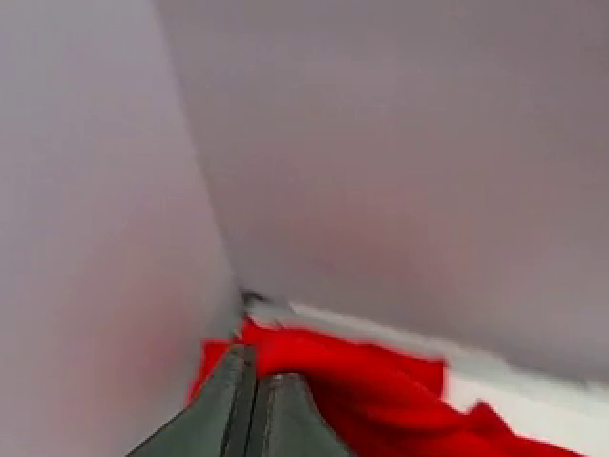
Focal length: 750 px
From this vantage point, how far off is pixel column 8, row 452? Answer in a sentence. Measured from the camera, pixel column 8, row 452 is 0.543 metres away.
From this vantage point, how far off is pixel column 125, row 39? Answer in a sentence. Measured from the camera, pixel column 125, row 39 is 0.579 metres away.
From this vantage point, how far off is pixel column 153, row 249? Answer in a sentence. Measured from the camera, pixel column 153, row 249 is 0.668 metres away.
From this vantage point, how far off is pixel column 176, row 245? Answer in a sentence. Measured from the camera, pixel column 176, row 245 is 0.701 metres away.
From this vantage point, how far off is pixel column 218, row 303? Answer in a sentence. Measured from the camera, pixel column 218, row 303 is 0.801 metres away.
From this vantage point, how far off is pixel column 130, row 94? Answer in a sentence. Measured from the camera, pixel column 130, row 94 is 0.596 metres away.
